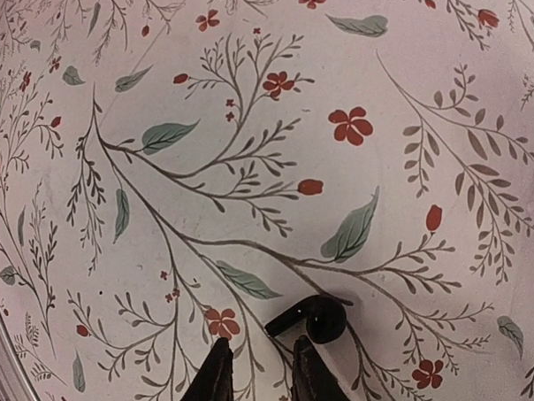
Horizontal and vertical move so the jaws point at the small black earbud in cm? -> 2.2cm to the right / 0.6cm up.
Depth estimate for the small black earbud, please. [cm] -> ~10.1cm.
